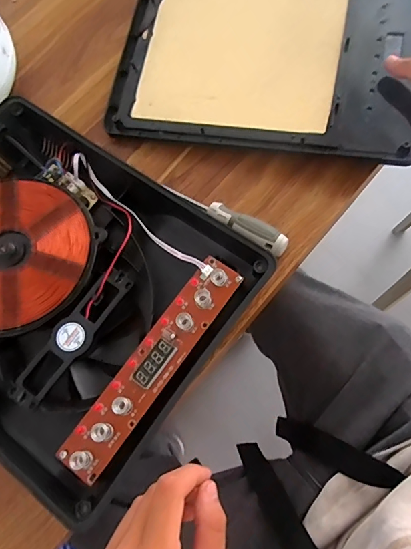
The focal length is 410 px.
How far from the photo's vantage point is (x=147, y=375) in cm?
34.3

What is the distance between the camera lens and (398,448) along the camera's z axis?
454mm

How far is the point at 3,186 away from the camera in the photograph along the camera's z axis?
0.43 meters

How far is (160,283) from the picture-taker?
0.41 meters

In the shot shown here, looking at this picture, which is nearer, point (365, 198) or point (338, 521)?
point (338, 521)

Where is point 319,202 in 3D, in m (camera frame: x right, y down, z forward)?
(0.122, -0.076, 0.438)

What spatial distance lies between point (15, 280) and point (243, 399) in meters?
0.76

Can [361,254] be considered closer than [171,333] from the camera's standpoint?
No

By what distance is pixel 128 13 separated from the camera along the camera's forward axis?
54.7 cm

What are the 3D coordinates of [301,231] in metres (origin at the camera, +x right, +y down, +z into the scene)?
(0.101, -0.045, 0.430)

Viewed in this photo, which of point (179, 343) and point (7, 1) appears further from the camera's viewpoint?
point (7, 1)

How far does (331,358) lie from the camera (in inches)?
21.37

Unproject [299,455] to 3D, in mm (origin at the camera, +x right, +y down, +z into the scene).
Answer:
(122, 236, 528)

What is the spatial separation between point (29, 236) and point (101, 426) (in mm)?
195

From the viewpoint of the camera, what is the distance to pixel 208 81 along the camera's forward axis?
475 mm

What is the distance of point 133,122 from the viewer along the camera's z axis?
490 mm

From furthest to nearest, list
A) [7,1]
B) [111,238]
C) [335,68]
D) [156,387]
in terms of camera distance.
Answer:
[7,1], [335,68], [111,238], [156,387]

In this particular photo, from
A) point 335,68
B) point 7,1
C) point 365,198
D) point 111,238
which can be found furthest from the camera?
point 365,198

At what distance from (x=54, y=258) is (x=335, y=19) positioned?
0.40 metres

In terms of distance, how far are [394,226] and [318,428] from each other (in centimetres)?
80.0

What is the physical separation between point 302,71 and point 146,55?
0.19 meters

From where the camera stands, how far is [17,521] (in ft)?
1.23
